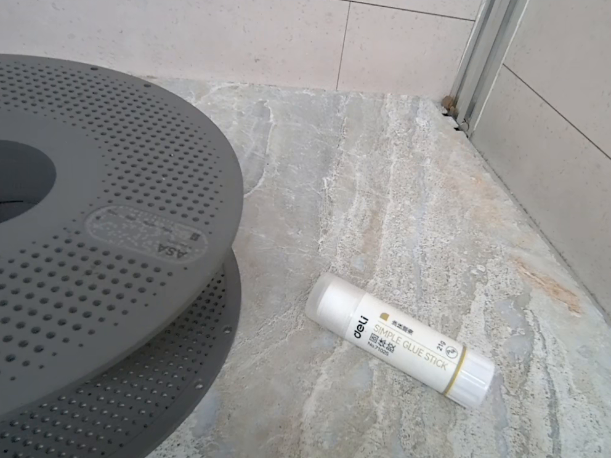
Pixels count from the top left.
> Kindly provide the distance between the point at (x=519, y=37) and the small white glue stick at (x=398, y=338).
36.4cm
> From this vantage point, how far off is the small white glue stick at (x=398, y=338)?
19.6cm
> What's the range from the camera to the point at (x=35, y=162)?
17.9cm
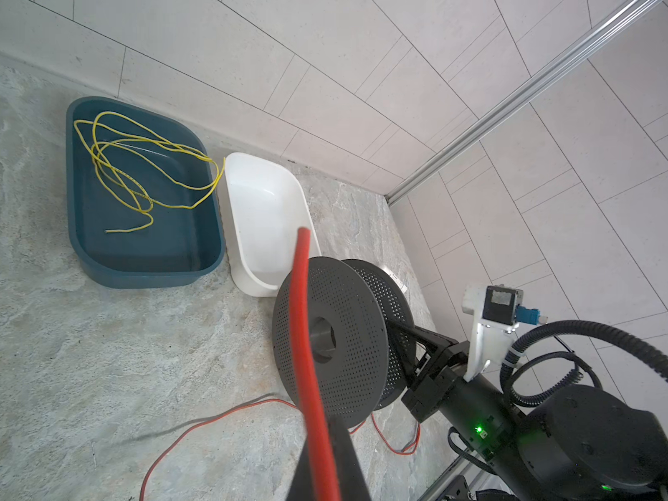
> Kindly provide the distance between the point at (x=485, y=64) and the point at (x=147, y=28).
66.9cm
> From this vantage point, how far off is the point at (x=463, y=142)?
86.2cm
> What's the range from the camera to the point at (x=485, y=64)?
66.9cm
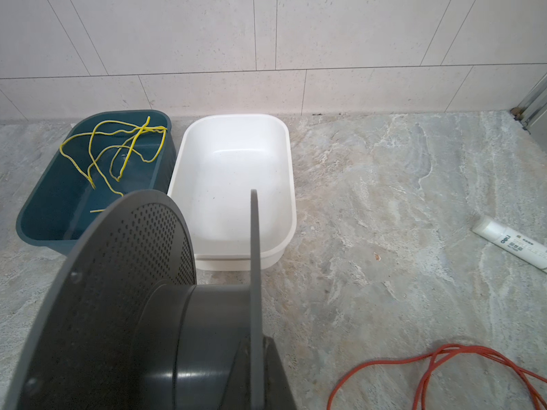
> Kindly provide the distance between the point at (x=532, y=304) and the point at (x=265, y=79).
51.1cm
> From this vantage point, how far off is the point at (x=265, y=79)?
47.6cm
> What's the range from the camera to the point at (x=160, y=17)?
39.5cm
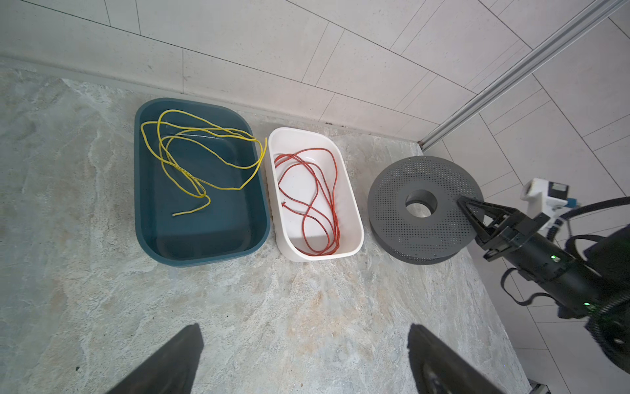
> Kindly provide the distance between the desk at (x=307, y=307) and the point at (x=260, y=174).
22.1cm
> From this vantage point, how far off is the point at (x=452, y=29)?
47.0cm
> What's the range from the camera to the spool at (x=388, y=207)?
44.1cm
